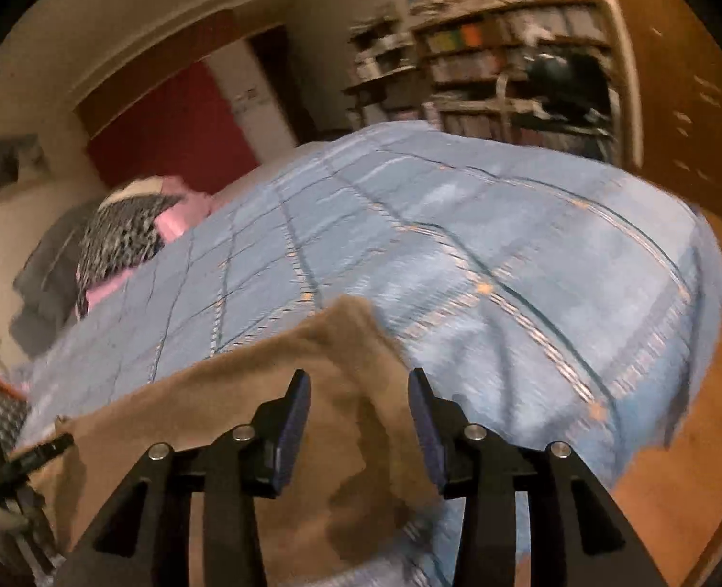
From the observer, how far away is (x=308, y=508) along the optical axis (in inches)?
4.73

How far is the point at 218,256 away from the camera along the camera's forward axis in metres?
0.529

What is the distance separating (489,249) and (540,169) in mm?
154

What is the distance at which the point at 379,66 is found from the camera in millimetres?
2312

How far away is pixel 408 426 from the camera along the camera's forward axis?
134 millimetres

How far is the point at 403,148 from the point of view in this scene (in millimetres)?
550

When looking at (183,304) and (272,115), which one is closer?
(183,304)

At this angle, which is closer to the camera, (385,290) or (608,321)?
(608,321)

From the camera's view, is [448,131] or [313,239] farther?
[448,131]

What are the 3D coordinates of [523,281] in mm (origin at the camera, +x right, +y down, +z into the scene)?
(115, -9, 186)

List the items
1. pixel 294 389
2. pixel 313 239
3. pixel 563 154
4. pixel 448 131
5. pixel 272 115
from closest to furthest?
1. pixel 294 389
2. pixel 563 154
3. pixel 313 239
4. pixel 448 131
5. pixel 272 115

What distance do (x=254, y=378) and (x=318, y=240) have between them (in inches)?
9.41

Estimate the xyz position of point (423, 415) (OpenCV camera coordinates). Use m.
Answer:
(0.020, 0.039, 0.088)

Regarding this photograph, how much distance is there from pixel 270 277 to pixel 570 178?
0.374m

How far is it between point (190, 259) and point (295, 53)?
4.787 m

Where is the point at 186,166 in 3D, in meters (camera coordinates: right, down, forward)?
(-2.018, -1.493, 2.757)

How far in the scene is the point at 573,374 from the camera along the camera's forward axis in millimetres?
123

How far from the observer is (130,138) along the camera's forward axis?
2281mm

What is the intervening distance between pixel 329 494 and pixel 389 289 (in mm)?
154

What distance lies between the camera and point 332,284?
0.284m

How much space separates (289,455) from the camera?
77mm

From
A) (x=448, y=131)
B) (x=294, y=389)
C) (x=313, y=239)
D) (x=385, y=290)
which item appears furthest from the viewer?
(x=448, y=131)

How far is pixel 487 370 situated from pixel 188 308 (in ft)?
1.441
